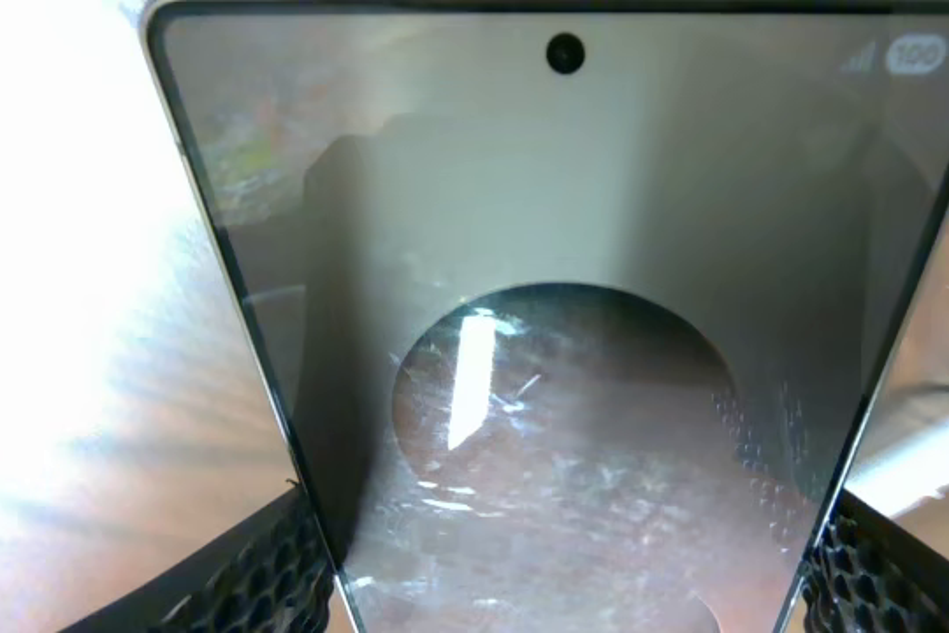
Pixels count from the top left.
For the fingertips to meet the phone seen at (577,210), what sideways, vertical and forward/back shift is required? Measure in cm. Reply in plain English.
It's 0.4 centimeters right, 5.1 centimeters up and 0.5 centimeters forward.
